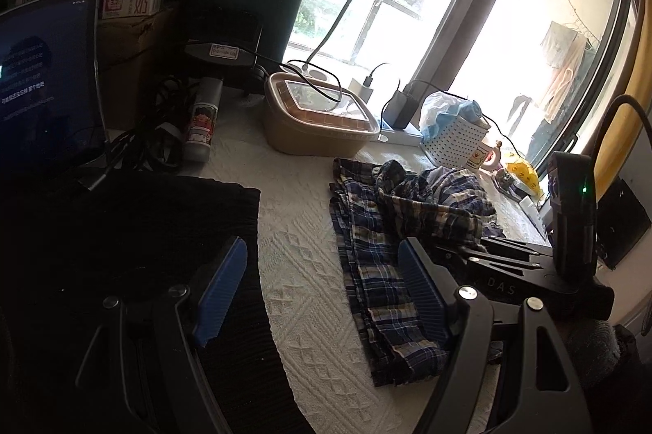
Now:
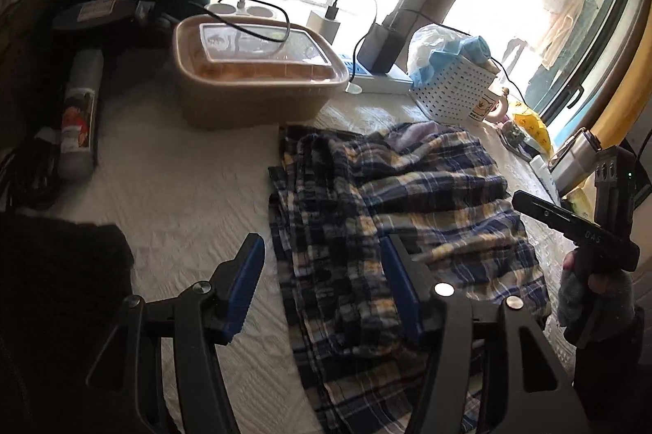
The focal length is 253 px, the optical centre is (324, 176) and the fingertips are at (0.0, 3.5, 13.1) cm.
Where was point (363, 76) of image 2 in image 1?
[387, 131]
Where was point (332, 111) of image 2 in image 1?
[365, 154]
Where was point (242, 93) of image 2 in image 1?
[315, 131]
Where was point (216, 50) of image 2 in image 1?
[299, 100]
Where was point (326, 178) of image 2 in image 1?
[368, 191]
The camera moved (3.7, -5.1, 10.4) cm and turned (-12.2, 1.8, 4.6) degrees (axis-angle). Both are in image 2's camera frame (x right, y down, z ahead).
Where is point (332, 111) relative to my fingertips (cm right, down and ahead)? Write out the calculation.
In image 1: (365, 154)
Lens distortion: small
Without the rotation = (365, 154) rotated by (12.2, -1.8, -4.6) degrees = (354, 95)
Disparity in x = 354 - 332 = 22 px
Pixels from centre = 354 - 324 = 30 px
Depth = (focal length * move right - pixels from centre * move ahead) / disparity = (253 * 3.7 - 30 * 10.4) / 22 = (936.1 - 312) / 22 = 624.1 / 22 = 28.4 cm
Right of the camera: about 0.9 cm
Down from the camera: about -7.5 cm
From the fingertips = (right, down, depth) - fingertips = (0.9, -7.5, 28.4) - (0.0, 3.5, 13.1) = (0.9, -11.0, 15.3) cm
Between the fingers? no
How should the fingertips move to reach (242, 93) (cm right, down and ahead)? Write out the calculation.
In image 1: (315, 131)
Lens distortion: too large to triangulate
Estimated depth: about 17.6 cm
Right of the camera: about -6.2 cm
Down from the camera: about -6.2 cm
From the fingertips = (right, down, depth) - fingertips = (-6.2, -6.2, 17.6) - (0.0, 3.5, 13.1) = (-6.2, -9.7, 4.5) cm
Between the fingers? no
